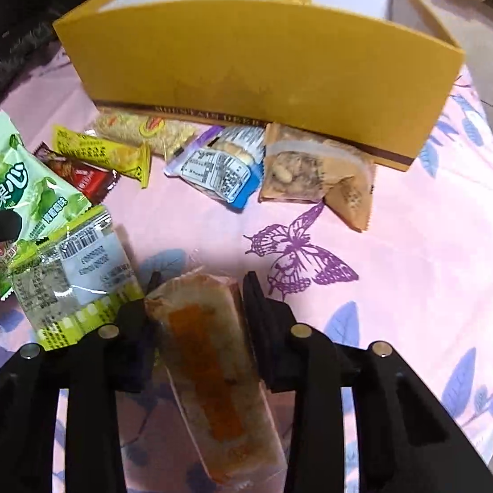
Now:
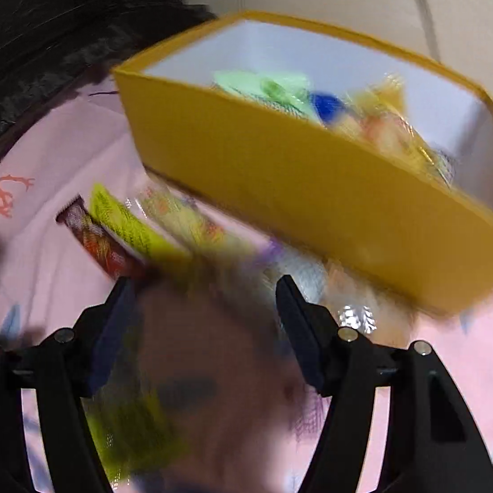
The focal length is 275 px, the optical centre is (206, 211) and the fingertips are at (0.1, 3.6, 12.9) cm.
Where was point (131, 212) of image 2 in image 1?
[87, 134]
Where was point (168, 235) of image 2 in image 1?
[120, 139]
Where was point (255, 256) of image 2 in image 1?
[198, 135]
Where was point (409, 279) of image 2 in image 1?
[350, 124]
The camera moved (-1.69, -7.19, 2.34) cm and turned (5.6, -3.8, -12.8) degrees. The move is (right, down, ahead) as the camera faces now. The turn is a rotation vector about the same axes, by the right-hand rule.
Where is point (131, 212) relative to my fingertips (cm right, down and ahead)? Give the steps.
Match in image 1: (87, 134)
Lens distortion: too large to triangulate
Depth by eye ≈ 23.1 cm
Right of the camera ≈ -6.5 cm
Down from the camera ≈ 0.1 cm
From the fingertips = (right, down, depth) − fingertips = (-6.5, 0.1, 23.1) − (0.1, 3.6, 12.9) = (-6.6, -3.5, 10.2) cm
Between the fingers? no
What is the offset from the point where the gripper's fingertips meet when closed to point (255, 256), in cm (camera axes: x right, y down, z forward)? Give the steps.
Match in image 1: (198, 135)
Lens distortion: small
Without the rotation = (198, 135) rotated by (-5.6, 3.8, 12.8) degrees = (230, 165)
Shift in y = 165 − 256 = -91 px
Pixels from centre = 165 − 211 = -46 px
Depth = (focal length × move down − pixels from centre × move ahead) ÷ shift = (275 × (-7.19) − (-46) × 2.34) ÷ (-91) = (-1977.25 − (-107.64)) ÷ (-91) = -1869.61 ÷ (-91) = 20.5 cm
Right of the camera = (x − centre x) × depth ÷ focal length = (255 − 206) × 20.5 ÷ 275 = 3.7 cm
Down from the camera = (y − centre y) × depth ÷ focal length = (256 − 211) × 20.5 ÷ 275 = 3.4 cm
From the fingertips = (right, down, depth) − fingertips = (3.7, 3.4, 20.5) − (0.1, 3.6, 12.9) = (3.6, -0.2, 7.6) cm
Between the fingers? no
